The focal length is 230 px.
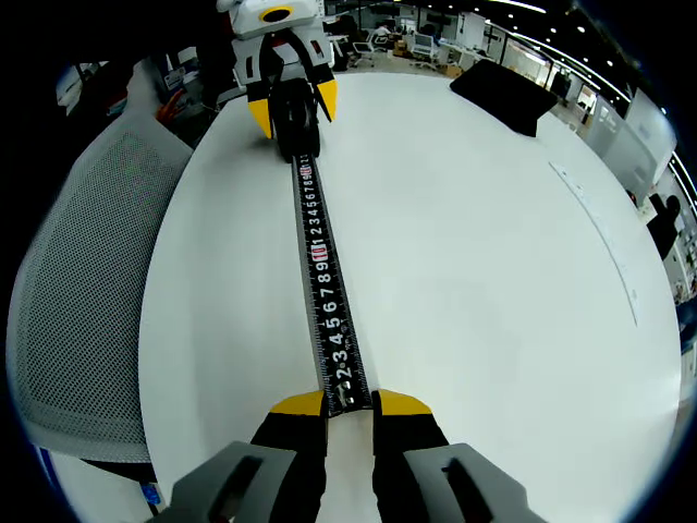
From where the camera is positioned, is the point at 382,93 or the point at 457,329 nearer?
the point at 457,329

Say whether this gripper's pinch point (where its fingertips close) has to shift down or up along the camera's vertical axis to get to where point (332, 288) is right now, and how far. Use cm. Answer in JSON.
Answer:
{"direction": "up", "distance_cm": 5.5}

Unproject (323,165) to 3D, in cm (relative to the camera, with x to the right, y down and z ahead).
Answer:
(-2.7, -11.2, 21.1)

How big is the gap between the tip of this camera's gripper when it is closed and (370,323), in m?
0.04

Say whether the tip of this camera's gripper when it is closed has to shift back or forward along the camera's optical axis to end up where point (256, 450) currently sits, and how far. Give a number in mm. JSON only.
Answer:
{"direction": "back", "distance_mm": 75}

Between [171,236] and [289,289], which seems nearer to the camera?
[289,289]

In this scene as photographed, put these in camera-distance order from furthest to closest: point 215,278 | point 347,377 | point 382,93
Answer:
point 382,93 > point 215,278 > point 347,377

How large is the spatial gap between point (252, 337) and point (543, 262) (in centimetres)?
25.2

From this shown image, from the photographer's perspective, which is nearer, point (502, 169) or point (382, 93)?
point (502, 169)

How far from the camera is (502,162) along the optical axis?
0.722ft

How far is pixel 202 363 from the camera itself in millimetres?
132

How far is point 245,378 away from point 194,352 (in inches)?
1.91

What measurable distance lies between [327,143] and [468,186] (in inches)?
6.29

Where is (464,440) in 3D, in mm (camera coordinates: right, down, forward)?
(72, 104, 106)

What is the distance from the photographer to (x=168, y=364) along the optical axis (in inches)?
5.07

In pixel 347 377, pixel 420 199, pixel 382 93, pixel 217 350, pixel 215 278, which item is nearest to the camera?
pixel 347 377

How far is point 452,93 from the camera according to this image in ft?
1.07

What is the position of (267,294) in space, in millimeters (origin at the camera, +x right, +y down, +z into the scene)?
(-59, 13, 154)

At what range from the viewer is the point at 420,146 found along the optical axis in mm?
224

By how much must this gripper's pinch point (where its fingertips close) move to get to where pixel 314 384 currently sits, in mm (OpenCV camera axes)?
(-26, 3, 2)

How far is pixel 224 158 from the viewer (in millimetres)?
249

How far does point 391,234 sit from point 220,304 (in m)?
0.14

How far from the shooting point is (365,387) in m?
0.11

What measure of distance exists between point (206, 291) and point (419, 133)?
287mm

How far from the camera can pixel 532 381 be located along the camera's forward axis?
118mm

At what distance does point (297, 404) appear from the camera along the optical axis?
0.278 feet

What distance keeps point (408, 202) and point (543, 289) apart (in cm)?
14.4
